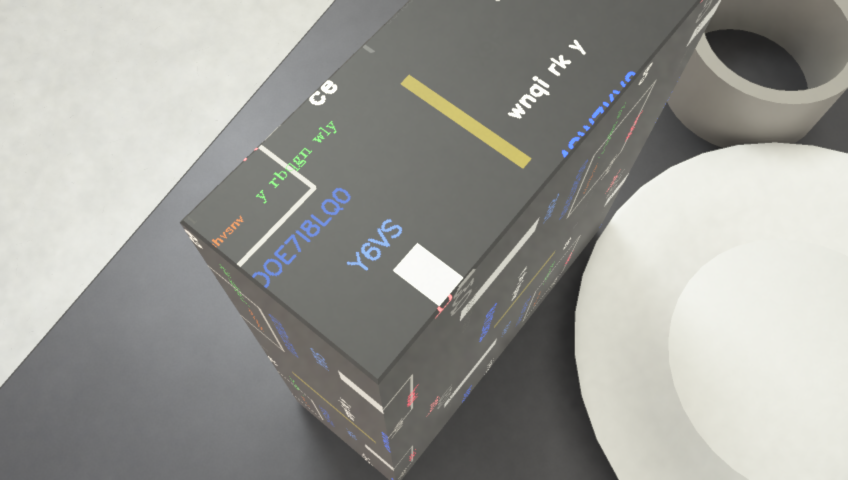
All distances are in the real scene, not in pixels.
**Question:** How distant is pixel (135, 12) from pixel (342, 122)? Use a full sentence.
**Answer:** The distance of pixel (342, 122) from pixel (135, 12) is about 50.5 inches.

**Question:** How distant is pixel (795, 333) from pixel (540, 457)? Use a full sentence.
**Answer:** The distance of pixel (540, 457) from pixel (795, 333) is about 5.5 inches.

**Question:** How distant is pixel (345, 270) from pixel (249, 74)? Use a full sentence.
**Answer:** The distance of pixel (249, 74) from pixel (345, 270) is about 46.2 inches.

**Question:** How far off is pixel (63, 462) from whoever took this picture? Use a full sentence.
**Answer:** Relative to the camera, pixel (63, 462) sits at a depth of 14.0 inches.

